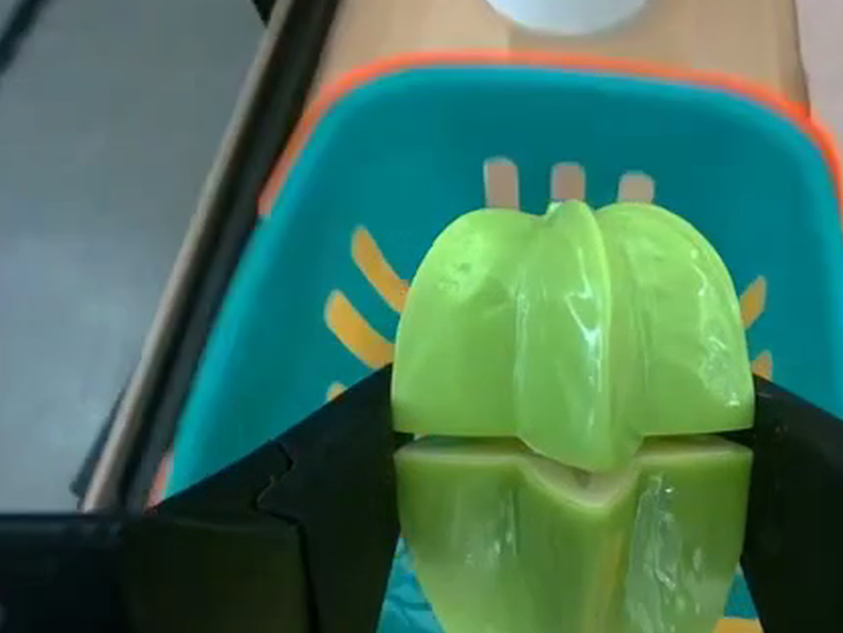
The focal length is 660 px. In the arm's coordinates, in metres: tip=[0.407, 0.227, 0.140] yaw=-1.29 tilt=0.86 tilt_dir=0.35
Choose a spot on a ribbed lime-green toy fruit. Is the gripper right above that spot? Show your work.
Ribbed lime-green toy fruit: pixel (573, 393)
Where the gripper would land: (563, 391)
Offset right in the picture: about 0.001 m
Offset up in the picture: about -0.010 m
Picture right, in the arm's axes = (cos(yaw), sin(yaw)) = (cos(-1.29), sin(-1.29)) = (0.277, -0.961)
Picture up, in the arm's axes = (-sin(yaw), cos(yaw)) = (0.961, 0.277)
Move = offset right * picture right + offset up * picture up = 0.001 * (0.277, -0.961) + (-0.010) * (0.961, 0.277) = (-0.009, -0.004) m
Goal = tip + move = (0.407, 0.227) + (-0.009, -0.004) = (0.398, 0.223) m
Distance to move = sqrt((-0.009)^2 + (-0.004)^2) = 0.010 m
Lined up (within 0.02 m)? 0.010 < 0.02, so yes
